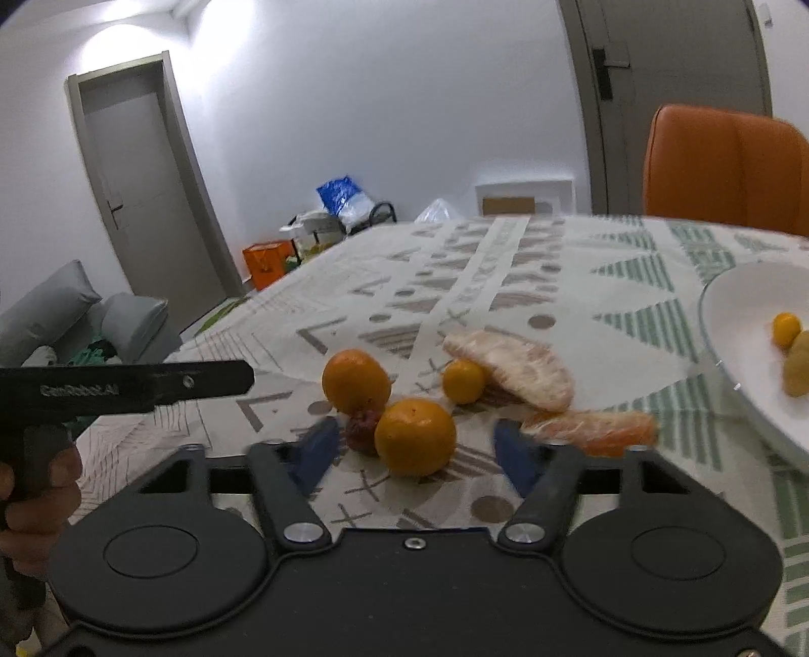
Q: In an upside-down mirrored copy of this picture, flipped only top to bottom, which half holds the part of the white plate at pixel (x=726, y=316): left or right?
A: right
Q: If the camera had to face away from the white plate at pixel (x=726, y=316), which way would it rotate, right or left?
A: left
